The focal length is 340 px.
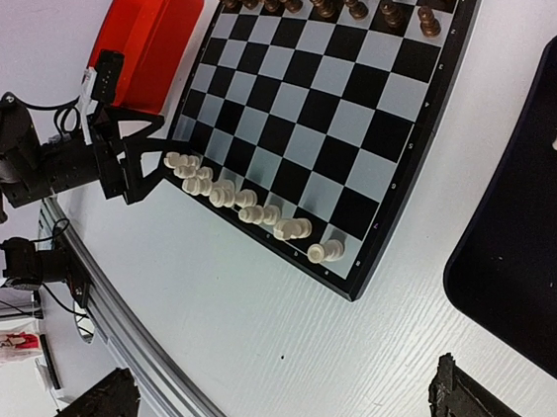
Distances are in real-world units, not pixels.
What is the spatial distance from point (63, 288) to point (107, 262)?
0.709 ft

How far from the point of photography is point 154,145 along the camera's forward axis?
0.316m

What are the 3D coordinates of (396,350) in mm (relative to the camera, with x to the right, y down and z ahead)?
(93, 112, 243)

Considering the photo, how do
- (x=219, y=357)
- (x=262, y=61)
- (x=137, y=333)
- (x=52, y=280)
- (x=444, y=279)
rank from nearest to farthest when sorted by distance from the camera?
(x=444, y=279)
(x=262, y=61)
(x=219, y=357)
(x=137, y=333)
(x=52, y=280)

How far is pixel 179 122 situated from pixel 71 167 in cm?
13.5

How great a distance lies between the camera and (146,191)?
330 millimetres

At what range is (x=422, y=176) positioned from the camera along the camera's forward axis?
0.780ft

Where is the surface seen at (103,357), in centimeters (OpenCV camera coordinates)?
(-30.9, 25.9, 50.5)

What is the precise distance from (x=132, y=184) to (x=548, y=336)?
14.85 inches

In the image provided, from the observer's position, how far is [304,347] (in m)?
0.291

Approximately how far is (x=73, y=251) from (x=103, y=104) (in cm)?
37.8

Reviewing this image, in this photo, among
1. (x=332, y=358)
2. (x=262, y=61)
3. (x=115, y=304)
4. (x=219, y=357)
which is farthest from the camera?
(x=115, y=304)

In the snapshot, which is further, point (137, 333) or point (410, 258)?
point (137, 333)

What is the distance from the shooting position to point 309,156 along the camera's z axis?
0.276 m

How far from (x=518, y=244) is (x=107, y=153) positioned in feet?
1.167

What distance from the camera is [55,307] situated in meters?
0.646

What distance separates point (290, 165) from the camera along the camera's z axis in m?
0.286

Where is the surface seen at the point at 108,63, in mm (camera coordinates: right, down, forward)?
(-164, -141, 281)

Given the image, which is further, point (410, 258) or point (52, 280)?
point (52, 280)

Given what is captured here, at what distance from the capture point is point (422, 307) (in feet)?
0.764

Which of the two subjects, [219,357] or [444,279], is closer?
[444,279]

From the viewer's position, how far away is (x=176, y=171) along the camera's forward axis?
31.3 cm

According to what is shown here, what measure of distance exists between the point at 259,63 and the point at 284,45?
0.031m
